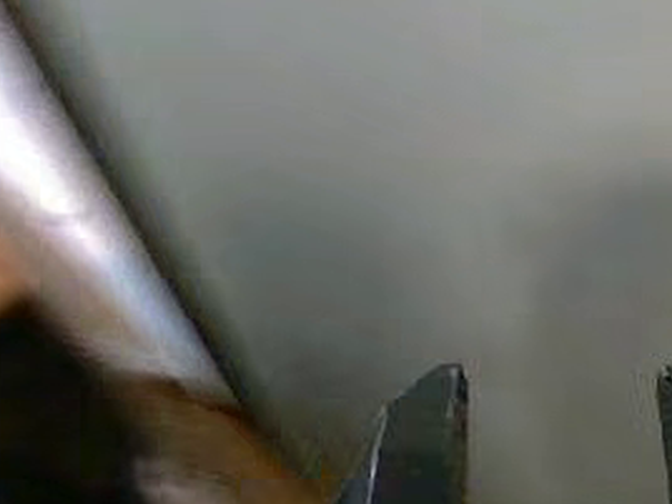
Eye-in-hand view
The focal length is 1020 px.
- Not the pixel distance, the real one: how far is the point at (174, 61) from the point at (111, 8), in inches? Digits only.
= 0.9
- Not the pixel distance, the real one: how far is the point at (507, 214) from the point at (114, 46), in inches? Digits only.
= 5.3
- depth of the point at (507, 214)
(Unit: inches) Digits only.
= 13.2
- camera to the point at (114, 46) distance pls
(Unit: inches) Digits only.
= 12.7
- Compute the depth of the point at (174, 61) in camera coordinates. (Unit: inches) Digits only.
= 12.5
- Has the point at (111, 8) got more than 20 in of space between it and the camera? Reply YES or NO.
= NO
